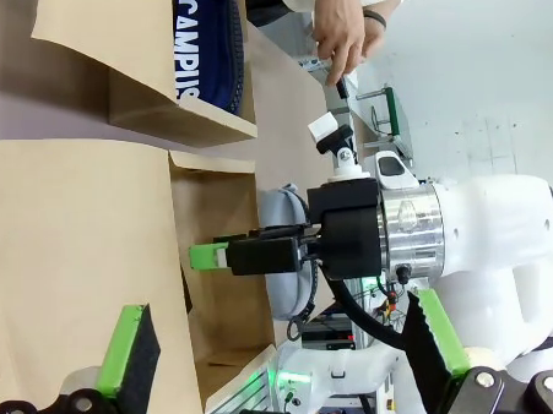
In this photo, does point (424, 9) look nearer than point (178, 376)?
No

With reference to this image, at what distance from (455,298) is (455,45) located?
3.546 metres

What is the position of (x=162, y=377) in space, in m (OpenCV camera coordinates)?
(-0.088, 0.135, 0.324)

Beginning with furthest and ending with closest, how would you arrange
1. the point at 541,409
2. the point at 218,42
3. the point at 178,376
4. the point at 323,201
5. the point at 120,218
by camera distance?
the point at 218,42, the point at 323,201, the point at 178,376, the point at 120,218, the point at 541,409

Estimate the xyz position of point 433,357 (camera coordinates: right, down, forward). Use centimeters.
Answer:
(4.3, 4.1, 11.3)

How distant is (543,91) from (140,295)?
377.0cm

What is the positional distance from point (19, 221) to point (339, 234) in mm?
260

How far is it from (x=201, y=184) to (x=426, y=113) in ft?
10.693

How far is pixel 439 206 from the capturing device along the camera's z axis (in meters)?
0.379

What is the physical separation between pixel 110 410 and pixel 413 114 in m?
3.691

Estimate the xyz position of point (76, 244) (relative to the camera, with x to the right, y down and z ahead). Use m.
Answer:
(-0.129, 0.025, 0.267)

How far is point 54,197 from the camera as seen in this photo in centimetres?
25.4

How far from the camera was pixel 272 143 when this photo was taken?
0.827m

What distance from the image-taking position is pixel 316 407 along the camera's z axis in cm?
103.2

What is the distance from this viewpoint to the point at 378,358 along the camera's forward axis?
3.252 feet

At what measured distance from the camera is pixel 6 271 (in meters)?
0.215

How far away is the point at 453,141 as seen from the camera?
3387 millimetres

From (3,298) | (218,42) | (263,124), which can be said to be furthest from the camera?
(263,124)

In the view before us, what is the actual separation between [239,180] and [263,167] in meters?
0.217

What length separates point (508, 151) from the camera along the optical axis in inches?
127.16

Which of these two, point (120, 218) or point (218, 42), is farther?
point (218, 42)

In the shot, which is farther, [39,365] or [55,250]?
[55,250]

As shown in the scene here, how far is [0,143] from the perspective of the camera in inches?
8.77
